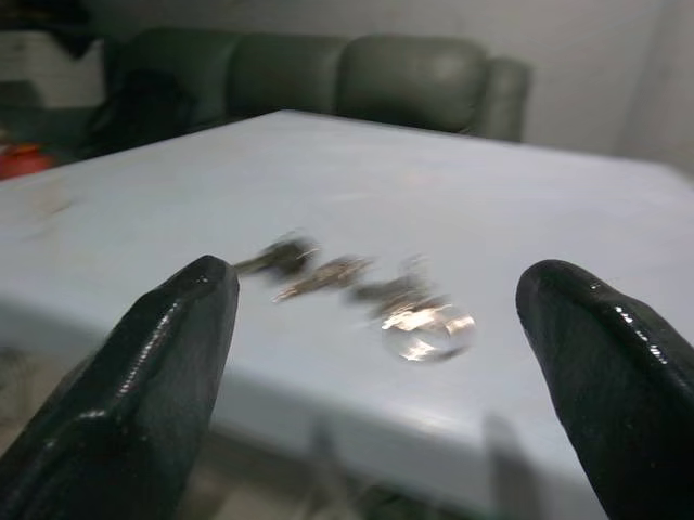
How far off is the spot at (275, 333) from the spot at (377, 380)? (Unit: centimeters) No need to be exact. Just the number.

6

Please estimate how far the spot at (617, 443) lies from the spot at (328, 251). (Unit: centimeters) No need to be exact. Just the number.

26

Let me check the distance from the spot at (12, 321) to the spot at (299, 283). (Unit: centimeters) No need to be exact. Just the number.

16

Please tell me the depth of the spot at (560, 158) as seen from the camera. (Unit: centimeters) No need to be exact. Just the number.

76

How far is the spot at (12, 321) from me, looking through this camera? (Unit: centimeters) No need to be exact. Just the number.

24

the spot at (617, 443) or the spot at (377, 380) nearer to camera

spot at (617, 443)

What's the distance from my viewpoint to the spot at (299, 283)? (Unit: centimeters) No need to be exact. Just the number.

28

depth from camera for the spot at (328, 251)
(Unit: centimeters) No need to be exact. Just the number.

32

